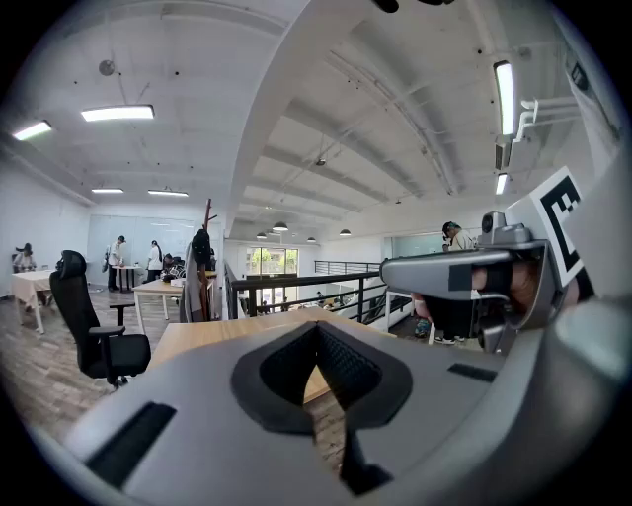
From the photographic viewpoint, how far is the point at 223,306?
294.4 cm

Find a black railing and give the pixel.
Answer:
(297,288)

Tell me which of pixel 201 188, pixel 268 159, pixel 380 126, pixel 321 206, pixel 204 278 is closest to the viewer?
pixel 204 278

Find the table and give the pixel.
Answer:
[201, 335]

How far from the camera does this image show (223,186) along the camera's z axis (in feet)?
14.493

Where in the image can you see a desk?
[170,289]

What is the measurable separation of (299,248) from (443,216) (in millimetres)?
5974

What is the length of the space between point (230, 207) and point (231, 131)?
1579mm

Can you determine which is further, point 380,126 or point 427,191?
point 427,191

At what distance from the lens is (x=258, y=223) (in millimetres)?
6682

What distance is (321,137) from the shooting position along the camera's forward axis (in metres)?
2.736

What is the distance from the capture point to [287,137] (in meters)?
2.738

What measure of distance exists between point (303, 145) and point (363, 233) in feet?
15.081

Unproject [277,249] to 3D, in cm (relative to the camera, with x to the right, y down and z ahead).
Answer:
(-166.5, -3.7, 639.1)

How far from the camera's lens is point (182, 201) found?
3866 millimetres

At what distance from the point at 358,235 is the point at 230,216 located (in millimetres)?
5268

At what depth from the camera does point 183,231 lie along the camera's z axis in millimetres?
3898

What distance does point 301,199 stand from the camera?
5610 millimetres

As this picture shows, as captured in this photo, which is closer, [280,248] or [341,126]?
[341,126]

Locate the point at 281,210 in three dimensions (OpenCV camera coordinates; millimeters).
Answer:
(-1451, -1683, 6137)
